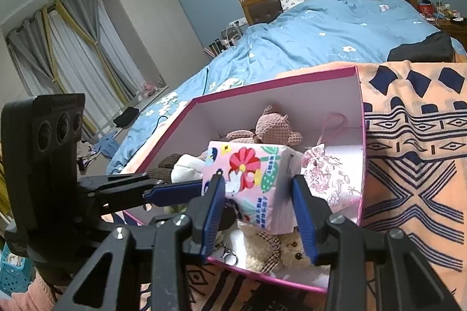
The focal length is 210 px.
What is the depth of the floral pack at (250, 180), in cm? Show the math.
True size ≈ 5.0 cm
Edges: (247, 223), (254, 144)
Apparent size = √((254 - 247)² + (223 - 144)²) = 79 px
Distance = focal length · true size / apparent size = 210 · 5.0 / 79 = 13.3 cm
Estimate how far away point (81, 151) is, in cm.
156.4
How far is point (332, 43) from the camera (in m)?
0.879
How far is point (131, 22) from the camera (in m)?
1.863
